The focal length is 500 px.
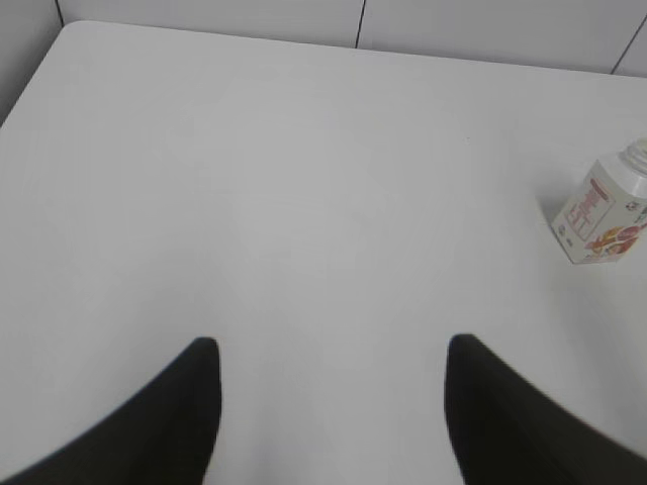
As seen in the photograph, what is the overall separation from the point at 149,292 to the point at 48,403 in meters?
0.096

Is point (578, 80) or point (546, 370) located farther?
point (578, 80)

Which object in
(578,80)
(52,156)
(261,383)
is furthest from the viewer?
(578,80)

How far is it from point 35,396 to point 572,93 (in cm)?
61.9

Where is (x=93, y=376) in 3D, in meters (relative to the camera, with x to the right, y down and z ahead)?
(-0.151, 0.099, 0.329)

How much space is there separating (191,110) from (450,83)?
0.996 feet

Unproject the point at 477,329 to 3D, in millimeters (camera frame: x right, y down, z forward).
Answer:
(117, 79, 379)

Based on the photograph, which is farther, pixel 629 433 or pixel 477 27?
pixel 477 27

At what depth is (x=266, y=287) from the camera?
38.7 cm

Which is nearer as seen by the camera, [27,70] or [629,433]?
[629,433]

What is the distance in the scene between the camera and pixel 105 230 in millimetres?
409

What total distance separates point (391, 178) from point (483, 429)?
1.303 feet

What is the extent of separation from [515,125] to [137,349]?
0.443 meters

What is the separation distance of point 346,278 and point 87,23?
478mm

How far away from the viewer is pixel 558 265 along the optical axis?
426 mm

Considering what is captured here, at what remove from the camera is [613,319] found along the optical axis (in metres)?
0.395

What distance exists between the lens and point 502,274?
0.415 metres

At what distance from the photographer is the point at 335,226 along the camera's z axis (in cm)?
43.5

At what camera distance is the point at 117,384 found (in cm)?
32.7

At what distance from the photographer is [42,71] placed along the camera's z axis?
1.788 ft

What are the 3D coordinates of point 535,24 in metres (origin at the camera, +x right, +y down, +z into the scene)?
(0.255, -0.243, 0.606)

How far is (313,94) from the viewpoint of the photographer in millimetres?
562

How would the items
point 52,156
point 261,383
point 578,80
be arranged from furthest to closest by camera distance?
1. point 578,80
2. point 52,156
3. point 261,383
